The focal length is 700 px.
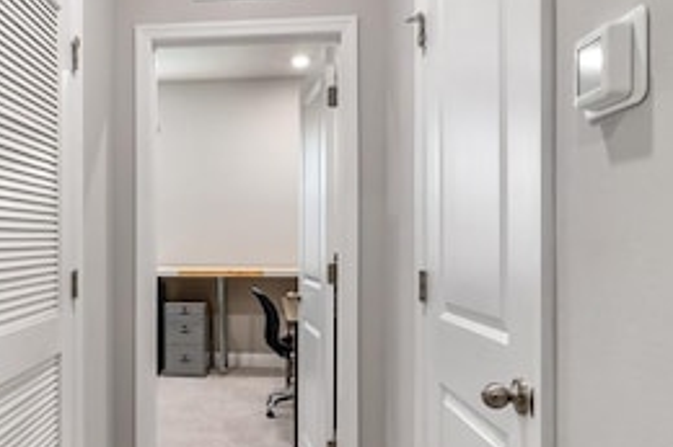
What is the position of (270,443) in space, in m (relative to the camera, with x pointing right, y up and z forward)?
(-0.42, -1.32, 4.17)

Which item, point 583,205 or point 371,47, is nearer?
point 583,205

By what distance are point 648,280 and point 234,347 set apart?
590 cm

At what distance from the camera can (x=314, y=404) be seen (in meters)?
3.24

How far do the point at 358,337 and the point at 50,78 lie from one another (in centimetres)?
154

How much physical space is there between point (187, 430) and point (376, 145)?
2.46m

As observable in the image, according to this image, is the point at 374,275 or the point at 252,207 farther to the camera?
the point at 252,207

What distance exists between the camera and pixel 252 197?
661 cm

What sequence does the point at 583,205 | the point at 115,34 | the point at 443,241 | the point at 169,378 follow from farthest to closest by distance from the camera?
the point at 169,378 > the point at 115,34 > the point at 443,241 > the point at 583,205

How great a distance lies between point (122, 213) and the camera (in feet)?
8.78

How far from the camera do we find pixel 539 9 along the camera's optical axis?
1.31 metres

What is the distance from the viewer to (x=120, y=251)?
267cm

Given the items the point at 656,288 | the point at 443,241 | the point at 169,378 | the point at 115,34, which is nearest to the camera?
the point at 656,288

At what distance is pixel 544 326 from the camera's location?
1275mm

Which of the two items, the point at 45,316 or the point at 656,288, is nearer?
the point at 656,288

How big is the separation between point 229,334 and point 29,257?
4.96 metres

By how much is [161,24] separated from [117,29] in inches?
7.0

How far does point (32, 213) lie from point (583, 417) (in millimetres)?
1357

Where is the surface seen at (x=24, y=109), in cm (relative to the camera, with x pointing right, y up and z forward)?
(-81, 30, 169)

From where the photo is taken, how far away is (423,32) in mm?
2150

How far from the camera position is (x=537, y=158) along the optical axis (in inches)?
52.0

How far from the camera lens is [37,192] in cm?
180

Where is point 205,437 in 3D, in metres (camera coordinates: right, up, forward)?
(-0.82, -1.32, 4.18)
